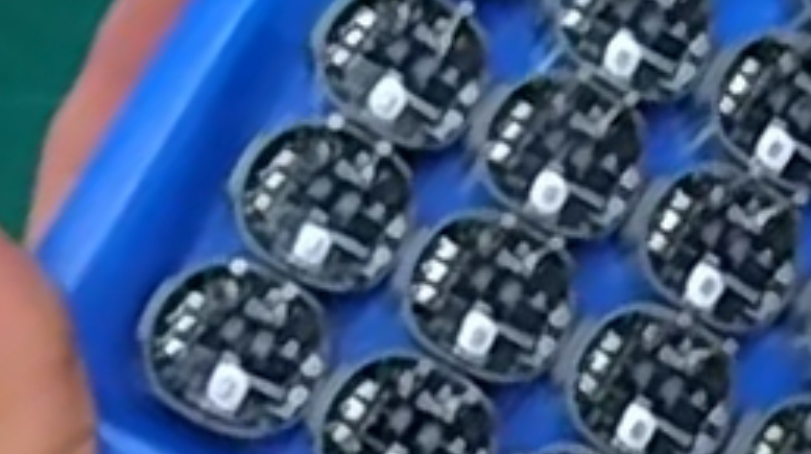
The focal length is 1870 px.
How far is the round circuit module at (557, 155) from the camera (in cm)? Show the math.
Opposite edges: (568, 70), (569, 242)
Physical size ≈ 2.8 cm
Apparent size = √((569 − 568)² + (242 − 70)²) = 172 px
Depth = focal length × physical size ÷ apparent size = 1870 × 2.8 ÷ 172 = 30.4 cm
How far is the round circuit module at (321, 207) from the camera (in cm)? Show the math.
Opposite edges: (228, 192), (413, 193)
Physical size ≈ 2.9 cm
Apparent size = √((413 − 228)² + (193 − 192)²) = 185 px
Depth = focal length × physical size ÷ apparent size = 1870 × 2.9 ÷ 185 = 29.3 cm
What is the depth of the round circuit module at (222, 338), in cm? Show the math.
Opposite edges: (139, 348), (331, 348)
Physical size ≈ 3.0 cm
Apparent size = 331 − 139 = 192 px
Depth = focal length × physical size ÷ apparent size = 1870 × 3.0 ÷ 192 = 29.2 cm
